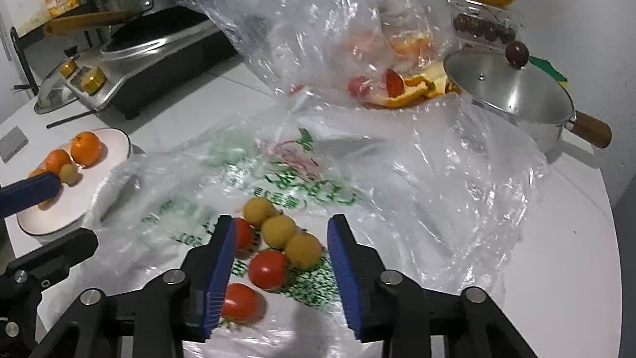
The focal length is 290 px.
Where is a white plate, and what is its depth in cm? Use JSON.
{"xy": [91, 179], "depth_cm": 29.5}
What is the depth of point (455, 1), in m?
0.357
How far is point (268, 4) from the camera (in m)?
0.321
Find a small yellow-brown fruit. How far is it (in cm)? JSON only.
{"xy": [279, 229], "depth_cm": 20.2}
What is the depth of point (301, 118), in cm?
25.8
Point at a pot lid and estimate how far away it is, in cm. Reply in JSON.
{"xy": [526, 92], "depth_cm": 21.7}
